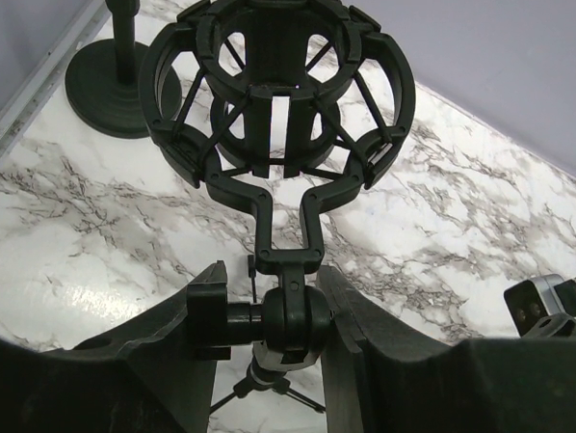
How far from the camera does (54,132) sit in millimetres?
357

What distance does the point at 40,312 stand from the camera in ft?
1.005

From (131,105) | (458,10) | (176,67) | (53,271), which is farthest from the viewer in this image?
(458,10)

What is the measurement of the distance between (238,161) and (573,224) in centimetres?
63.7

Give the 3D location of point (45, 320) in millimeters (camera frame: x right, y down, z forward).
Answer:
(-199, 86, 306)

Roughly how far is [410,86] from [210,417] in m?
0.135

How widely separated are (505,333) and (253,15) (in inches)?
19.07

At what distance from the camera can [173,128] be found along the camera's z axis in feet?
0.449

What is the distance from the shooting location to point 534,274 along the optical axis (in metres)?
0.519

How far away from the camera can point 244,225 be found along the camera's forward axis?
39.3 cm

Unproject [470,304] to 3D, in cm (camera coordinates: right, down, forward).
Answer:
(22.8, 10.9, 46.3)

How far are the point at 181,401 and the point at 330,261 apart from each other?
0.343 metres

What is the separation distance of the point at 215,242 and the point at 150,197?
0.076 metres

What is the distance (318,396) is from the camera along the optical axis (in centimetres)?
36.2

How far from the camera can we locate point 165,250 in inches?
14.06

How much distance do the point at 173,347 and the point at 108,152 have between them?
345mm

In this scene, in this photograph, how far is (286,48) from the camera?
15.9 centimetres

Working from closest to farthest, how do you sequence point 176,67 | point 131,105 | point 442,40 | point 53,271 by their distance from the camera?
1. point 53,271
2. point 131,105
3. point 176,67
4. point 442,40

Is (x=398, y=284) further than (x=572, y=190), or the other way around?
(x=572, y=190)

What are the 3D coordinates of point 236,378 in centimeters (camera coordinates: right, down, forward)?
(-4.7, 14.9, 34.2)

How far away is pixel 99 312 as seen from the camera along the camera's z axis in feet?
1.053

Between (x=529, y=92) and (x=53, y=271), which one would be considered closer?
(x=53, y=271)
